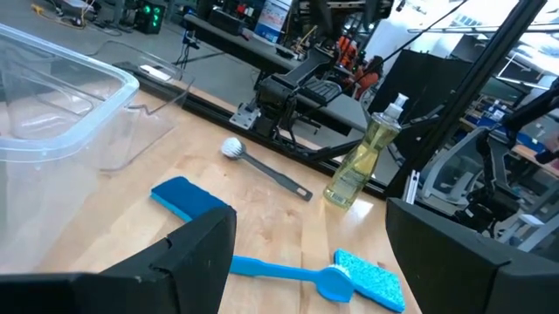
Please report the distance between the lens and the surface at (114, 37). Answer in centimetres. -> About 395 cm from the camera.
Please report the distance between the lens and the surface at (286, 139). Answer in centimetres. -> About 71 cm from the camera.
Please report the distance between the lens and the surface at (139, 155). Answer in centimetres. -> About 44 cm from the camera.
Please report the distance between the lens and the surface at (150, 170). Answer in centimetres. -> About 42 cm from the camera.
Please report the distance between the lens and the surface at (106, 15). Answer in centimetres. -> About 444 cm from the camera.
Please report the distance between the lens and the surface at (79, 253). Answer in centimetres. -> About 27 cm from the camera.
